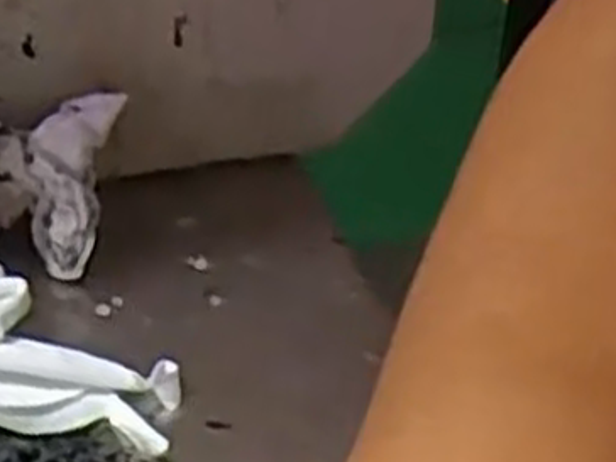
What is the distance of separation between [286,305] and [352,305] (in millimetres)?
18

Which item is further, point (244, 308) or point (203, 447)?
point (244, 308)

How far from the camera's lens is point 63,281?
1.144 ft

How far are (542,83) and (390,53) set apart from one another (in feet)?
0.62

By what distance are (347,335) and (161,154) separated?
0.09 metres

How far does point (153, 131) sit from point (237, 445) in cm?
11.5

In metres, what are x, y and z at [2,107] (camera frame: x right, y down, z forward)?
(-0.086, -0.035, 0.359)

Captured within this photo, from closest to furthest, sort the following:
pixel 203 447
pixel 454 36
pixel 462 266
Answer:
pixel 462 266 → pixel 203 447 → pixel 454 36

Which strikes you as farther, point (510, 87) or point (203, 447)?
point (203, 447)

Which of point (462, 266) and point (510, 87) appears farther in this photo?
point (510, 87)

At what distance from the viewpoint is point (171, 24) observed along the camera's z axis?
361 mm

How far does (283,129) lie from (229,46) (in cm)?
3.5

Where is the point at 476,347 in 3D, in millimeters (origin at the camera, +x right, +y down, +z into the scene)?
(21, 14, 159)

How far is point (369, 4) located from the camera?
1.254ft

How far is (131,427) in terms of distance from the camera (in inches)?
12.02

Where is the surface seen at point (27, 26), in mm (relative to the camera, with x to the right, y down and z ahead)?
(-76, -56, 347)

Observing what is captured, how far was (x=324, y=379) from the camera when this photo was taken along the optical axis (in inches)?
12.80

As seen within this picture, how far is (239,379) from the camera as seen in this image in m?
0.32

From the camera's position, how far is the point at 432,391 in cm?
15.5

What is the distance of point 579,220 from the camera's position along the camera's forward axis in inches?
6.87

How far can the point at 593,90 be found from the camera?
201 millimetres

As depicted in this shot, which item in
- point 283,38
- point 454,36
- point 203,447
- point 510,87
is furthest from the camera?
point 454,36

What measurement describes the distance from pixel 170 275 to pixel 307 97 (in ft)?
0.24
